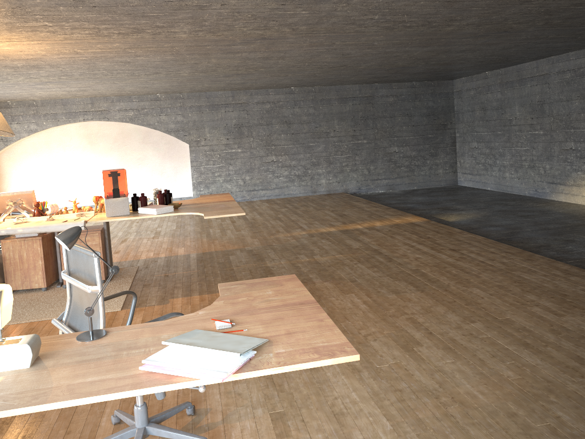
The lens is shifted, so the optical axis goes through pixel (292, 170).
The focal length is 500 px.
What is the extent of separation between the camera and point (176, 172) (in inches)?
453

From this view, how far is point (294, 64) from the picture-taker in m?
7.87

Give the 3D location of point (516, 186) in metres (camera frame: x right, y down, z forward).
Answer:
(4.58, 0.32, 10.32)

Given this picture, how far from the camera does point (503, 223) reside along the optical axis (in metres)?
7.42

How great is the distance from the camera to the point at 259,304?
206 centimetres

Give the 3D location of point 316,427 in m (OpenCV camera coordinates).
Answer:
(0.12, 1.24, 2.44)

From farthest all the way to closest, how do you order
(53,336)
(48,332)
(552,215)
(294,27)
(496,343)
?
(552,215), (294,27), (48,332), (496,343), (53,336)

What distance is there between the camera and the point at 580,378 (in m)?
2.74

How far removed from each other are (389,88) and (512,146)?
10.3 feet

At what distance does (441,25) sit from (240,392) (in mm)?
4393

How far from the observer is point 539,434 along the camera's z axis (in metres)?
2.27

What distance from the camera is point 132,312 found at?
2.57 metres

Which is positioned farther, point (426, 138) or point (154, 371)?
point (426, 138)

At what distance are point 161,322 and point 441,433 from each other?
140 cm

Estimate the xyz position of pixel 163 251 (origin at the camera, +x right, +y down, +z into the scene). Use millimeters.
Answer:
(-1716, 1078, 6688)

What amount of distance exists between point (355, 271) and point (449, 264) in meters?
0.96

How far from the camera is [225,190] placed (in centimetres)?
1141

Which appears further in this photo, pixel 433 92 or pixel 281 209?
pixel 433 92

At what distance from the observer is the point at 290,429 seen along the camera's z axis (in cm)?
244

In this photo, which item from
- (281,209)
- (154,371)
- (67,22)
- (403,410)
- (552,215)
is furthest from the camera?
(281,209)

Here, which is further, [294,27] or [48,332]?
[294,27]

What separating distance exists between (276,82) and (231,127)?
1740 millimetres

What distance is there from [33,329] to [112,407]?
171 centimetres
